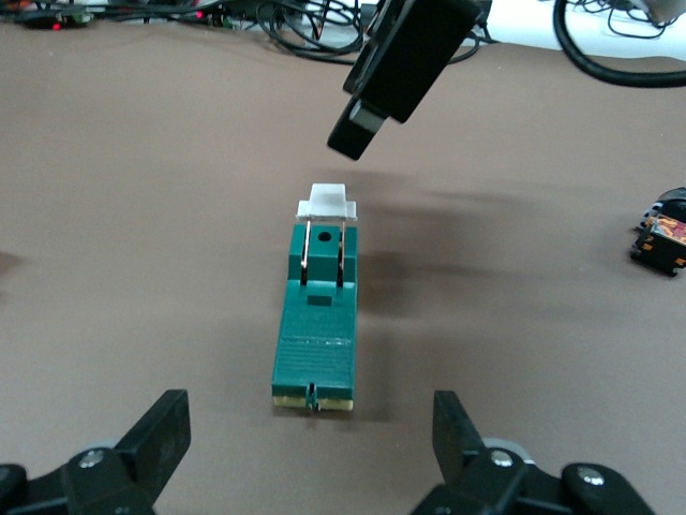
the switch at <318, 323> → the surface at <295, 251> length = 46 millimeters
the switch at <318, 323> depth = 238 millimeters
the surface at <68, 330> depth (from camera) = 263 millimeters
the surface at <606, 56>–the surface at <375, 45> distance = 517 millimeters
more remote of the surface at <19, 200> and the surface at <101, 431> = The surface at <19, 200>
shallower of the surface at <375, 45> and the surface at <29, 201> = The surface at <375, 45>
